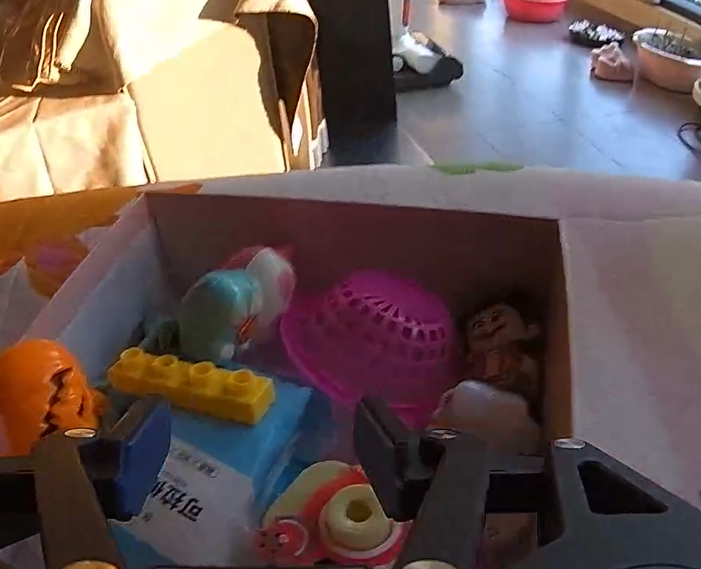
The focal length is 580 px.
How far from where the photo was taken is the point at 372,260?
0.824ft

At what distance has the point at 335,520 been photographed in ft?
0.529

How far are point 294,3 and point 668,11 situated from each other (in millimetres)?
1987

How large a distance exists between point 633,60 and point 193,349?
2.203 meters

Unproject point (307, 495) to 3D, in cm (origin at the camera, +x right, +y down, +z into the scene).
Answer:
(-1.2, 6.5, 17.0)

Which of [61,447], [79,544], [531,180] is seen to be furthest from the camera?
[531,180]

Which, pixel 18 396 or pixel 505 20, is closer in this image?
pixel 18 396

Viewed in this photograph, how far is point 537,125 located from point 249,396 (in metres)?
1.622

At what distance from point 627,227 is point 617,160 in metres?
1.321

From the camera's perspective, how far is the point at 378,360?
0.702ft

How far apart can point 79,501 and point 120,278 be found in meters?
0.196

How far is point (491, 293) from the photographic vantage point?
0.806 feet

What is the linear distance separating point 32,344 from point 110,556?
13.9 centimetres

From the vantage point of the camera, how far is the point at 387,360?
214mm

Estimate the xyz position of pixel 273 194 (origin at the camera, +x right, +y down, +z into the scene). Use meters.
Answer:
(-0.034, -0.039, 0.250)

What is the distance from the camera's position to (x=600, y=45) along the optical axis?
204.4 centimetres

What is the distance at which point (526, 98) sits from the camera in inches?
68.54

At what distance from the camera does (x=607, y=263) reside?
0.955ft

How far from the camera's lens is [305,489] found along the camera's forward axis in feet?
0.564

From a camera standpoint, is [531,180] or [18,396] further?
[531,180]

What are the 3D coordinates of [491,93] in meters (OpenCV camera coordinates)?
(0.475, -0.614, 1.780)

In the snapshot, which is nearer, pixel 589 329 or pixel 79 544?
pixel 79 544

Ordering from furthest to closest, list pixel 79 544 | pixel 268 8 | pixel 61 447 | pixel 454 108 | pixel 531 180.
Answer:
pixel 454 108 > pixel 268 8 > pixel 531 180 > pixel 61 447 > pixel 79 544
